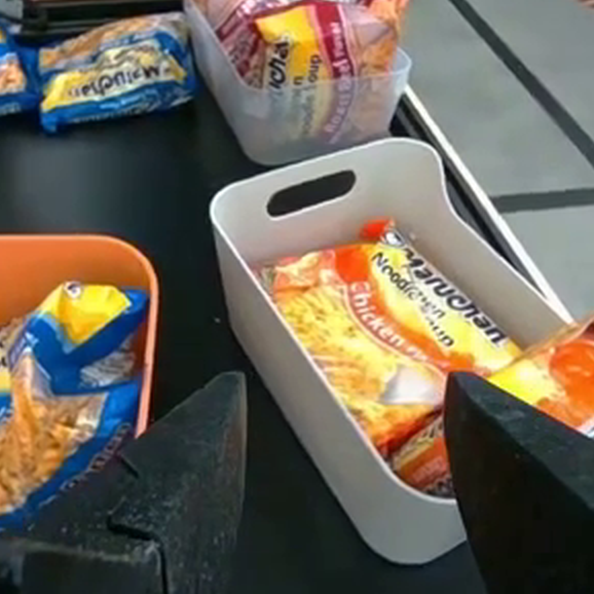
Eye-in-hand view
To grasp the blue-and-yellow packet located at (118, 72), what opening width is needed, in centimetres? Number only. 11.4
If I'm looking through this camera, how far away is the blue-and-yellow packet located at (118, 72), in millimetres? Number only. 512
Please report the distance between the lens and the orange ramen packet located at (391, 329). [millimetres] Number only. 339
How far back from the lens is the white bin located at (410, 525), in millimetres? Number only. 253
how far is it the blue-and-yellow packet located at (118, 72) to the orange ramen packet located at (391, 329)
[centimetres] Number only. 31.5
